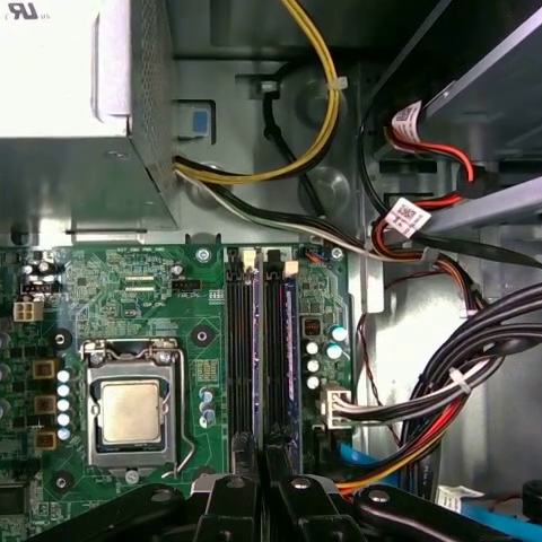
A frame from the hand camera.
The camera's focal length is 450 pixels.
### Splitting the image down the middle and listing items per half, on which half's list, right or left, does the CPU socket not appear?
right

### If a hook dragged the CPU socket horizontally until it lined up with the picture's centre, would it move right or left?
right

